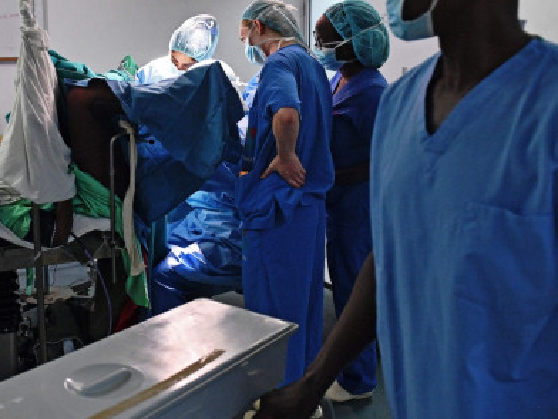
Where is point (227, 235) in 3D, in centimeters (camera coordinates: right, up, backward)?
(-22, -11, -288)

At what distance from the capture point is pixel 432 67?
948 millimetres

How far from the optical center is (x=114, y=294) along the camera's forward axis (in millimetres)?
2437

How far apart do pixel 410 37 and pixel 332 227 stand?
5.90 ft

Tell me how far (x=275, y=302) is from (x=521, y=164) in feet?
5.14

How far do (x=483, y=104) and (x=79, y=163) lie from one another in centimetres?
152

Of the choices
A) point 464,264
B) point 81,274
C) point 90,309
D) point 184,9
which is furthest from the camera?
point 184,9

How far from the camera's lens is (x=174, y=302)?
2.90m

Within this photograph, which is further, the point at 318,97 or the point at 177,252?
the point at 177,252

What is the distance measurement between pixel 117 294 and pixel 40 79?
881mm

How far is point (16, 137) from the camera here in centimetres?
190

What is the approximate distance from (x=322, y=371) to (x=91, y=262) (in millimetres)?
1274

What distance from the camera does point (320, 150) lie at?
2272mm

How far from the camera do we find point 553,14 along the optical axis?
3.34 m

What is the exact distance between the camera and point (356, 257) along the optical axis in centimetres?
267

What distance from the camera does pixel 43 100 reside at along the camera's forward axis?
1906mm

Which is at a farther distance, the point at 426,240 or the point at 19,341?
the point at 19,341

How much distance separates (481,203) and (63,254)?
162cm

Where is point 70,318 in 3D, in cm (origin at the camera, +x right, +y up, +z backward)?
(-80, -42, -255)

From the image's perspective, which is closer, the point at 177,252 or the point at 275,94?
the point at 275,94

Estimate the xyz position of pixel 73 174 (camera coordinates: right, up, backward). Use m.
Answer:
(-0.64, 0.11, -2.06)

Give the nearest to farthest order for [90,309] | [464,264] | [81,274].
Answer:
[464,264] → [90,309] → [81,274]

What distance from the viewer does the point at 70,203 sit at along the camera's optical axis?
2106 mm
